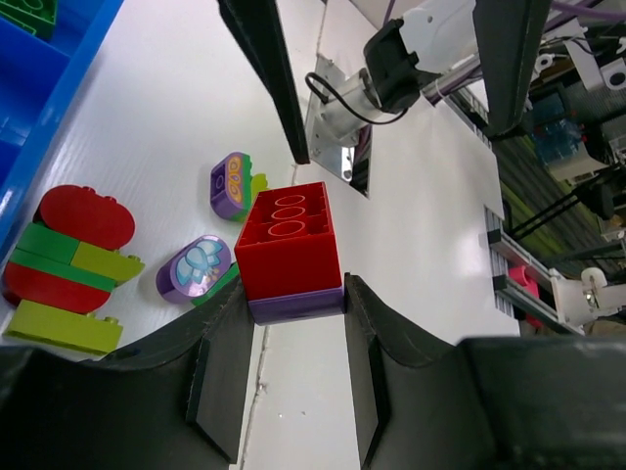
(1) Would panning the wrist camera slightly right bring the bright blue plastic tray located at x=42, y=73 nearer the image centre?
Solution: No
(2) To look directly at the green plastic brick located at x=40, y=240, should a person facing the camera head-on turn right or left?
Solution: Right
